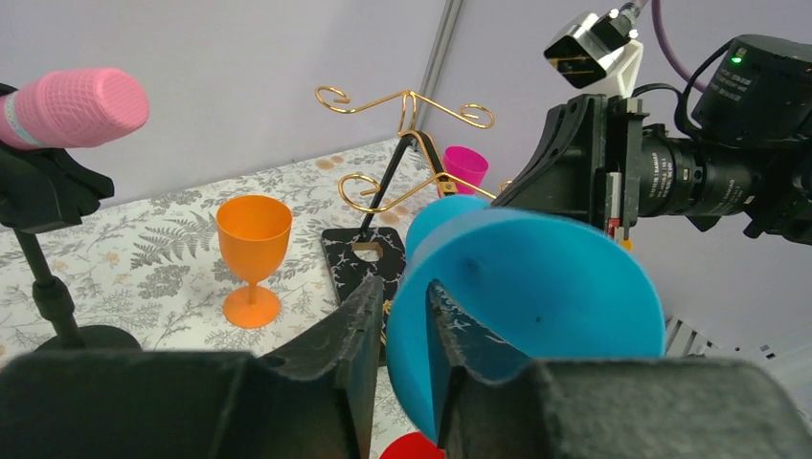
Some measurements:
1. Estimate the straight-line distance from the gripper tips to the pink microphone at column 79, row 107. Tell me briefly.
The distance separating the pink microphone at column 79, row 107 from the fingertips is 0.212 m.
